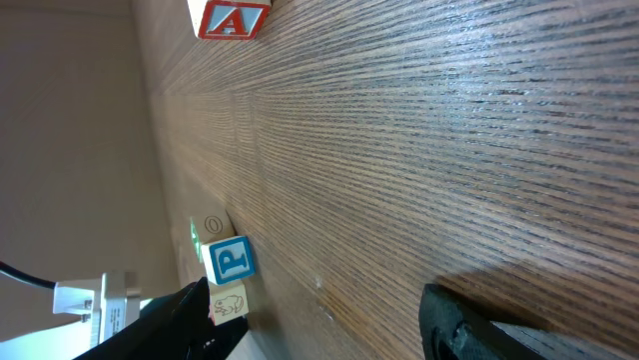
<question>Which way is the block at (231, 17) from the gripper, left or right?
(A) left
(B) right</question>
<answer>A</answer>
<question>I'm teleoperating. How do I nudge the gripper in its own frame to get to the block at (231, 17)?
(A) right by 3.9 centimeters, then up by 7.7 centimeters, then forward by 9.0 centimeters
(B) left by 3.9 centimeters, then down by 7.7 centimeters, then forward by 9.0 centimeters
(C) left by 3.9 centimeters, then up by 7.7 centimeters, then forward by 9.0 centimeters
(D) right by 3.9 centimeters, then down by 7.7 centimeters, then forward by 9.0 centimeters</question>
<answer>C</answer>
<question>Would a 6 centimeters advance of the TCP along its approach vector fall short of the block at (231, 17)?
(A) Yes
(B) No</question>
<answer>A</answer>
